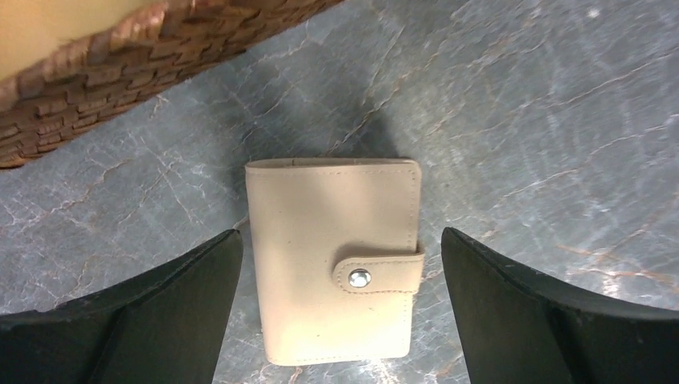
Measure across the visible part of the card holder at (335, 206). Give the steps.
Real size ≈ 7.4 cm
Opposite edges: (255, 263), (423, 256)
Size in the image = √((423 − 255)² + (263 − 256)²) = 168 px
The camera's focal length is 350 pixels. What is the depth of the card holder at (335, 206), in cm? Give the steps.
Depth = focal length × real size ÷ size in the image = 350 × 7.4 ÷ 168 = 15.4 cm
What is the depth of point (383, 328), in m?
0.17
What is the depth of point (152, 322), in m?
0.08
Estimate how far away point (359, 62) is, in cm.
14.7
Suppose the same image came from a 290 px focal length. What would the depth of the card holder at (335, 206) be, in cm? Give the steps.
Depth = focal length × real size ÷ size in the image = 290 × 7.4 ÷ 168 = 12.8 cm
